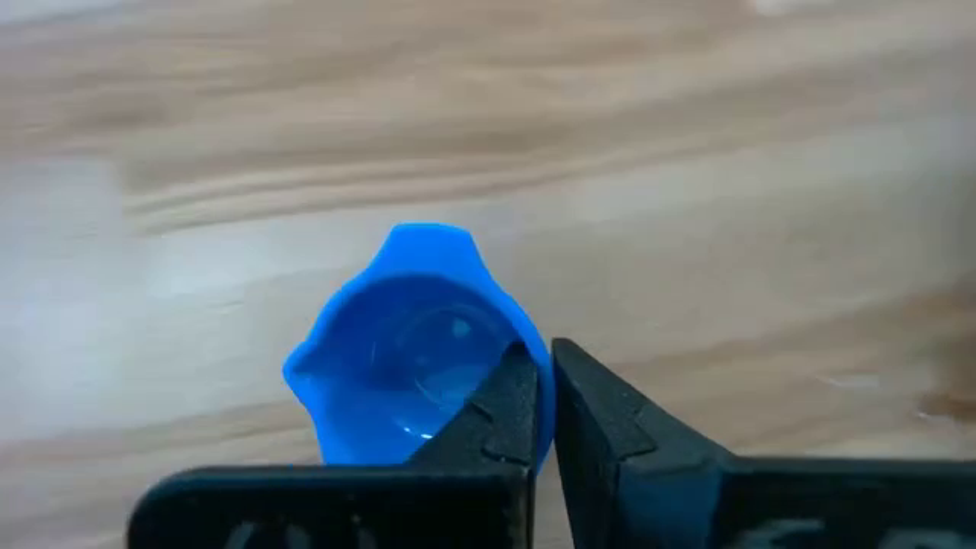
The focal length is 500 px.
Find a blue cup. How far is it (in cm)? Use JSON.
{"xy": [421, 321], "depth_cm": 11.9}
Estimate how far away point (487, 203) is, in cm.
13.0
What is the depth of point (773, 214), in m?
0.128
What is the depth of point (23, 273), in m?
0.137
